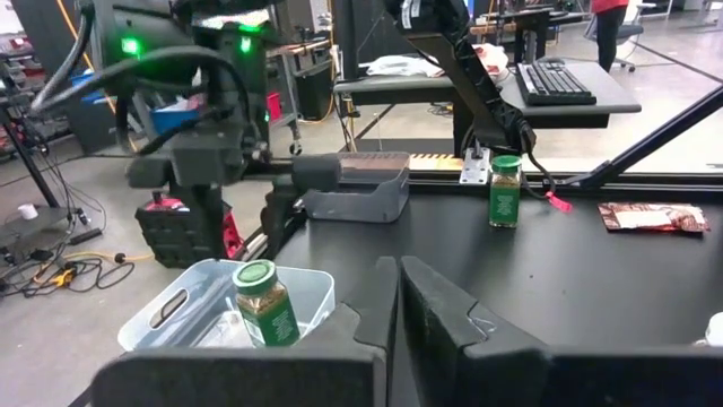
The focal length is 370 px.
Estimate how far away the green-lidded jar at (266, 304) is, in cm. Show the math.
Physical size ≈ 5.0 cm
Opposite edges: (242, 314), (289, 296)
Size in pixels = sqrt((289 - 242)^2 + (314 - 296)^2) = 50 px
Depth = focal length * physical size / size in pixels = 370 * 5.0 / 50 = 37.0 cm
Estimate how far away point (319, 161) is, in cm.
32.3
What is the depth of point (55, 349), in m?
1.690
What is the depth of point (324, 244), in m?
0.611
